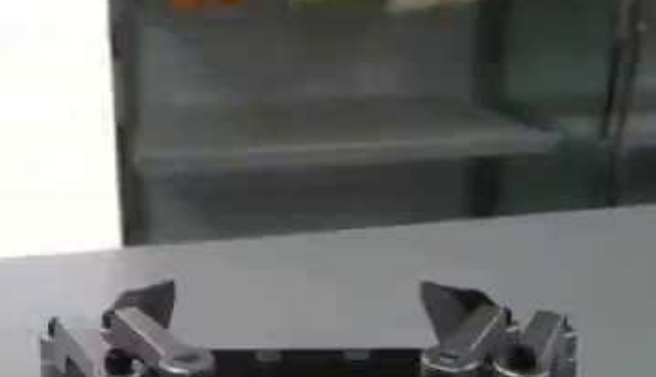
How far back from pixel (638,322) is pixel (80,150) along the optical axis, in meters? Digits only.
1.12
How do pixel (509,113) and pixel (109,255) compare, which is closer to the camera?
pixel (109,255)
How far off is pixel (540,115) from whoever took this picture, in meters? Digits only.
1.45
Less than 3m between the lens and pixel (483,0)? Reply YES or NO.
YES
distance from camera to pixel (285,218), in meters? Digits only.
1.61
